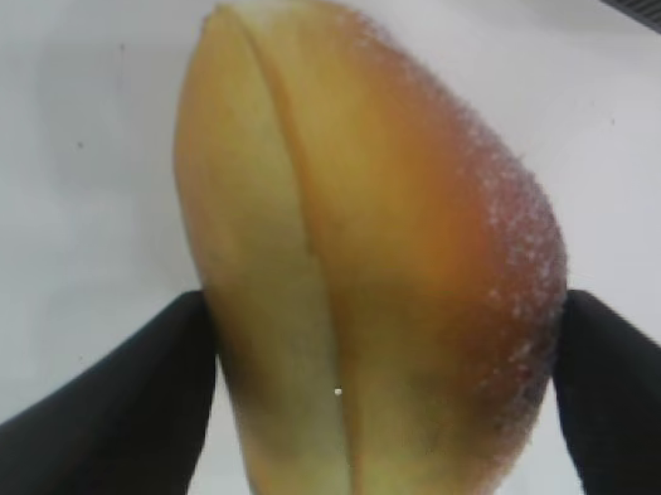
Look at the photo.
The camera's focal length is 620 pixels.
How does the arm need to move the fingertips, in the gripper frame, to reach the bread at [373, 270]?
0.2 cm left, 3.0 cm up, 2.6 cm back.
